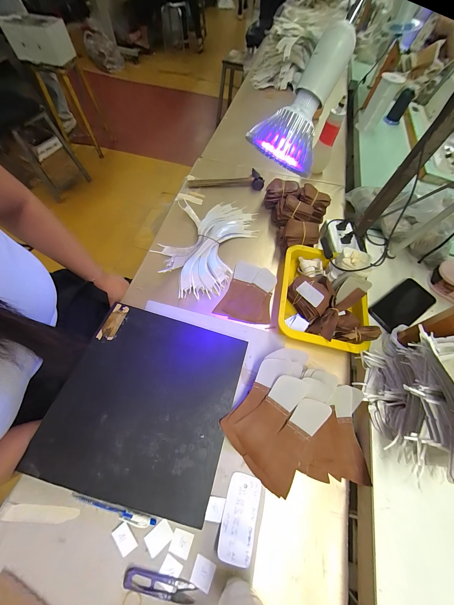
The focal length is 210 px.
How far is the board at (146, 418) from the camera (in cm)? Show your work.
Edges: (166, 316), (110, 504)
Real size ≈ 35.8 cm
Apparent size = sqrt((166 - 110)^2 + (504 - 316)^2) = 196 px
Depth = focal length * real size / apparent size = 210 * 35.8 / 196 = 38.4 cm
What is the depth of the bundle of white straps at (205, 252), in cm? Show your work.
Edges: (228, 204), (179, 298)
Real size ≈ 28.5 cm
Apparent size = sqrt((228 - 179)^2 + (298 - 204)^2) = 106 px
Depth = focal length * real size / apparent size = 210 * 28.5 / 106 = 56.5 cm
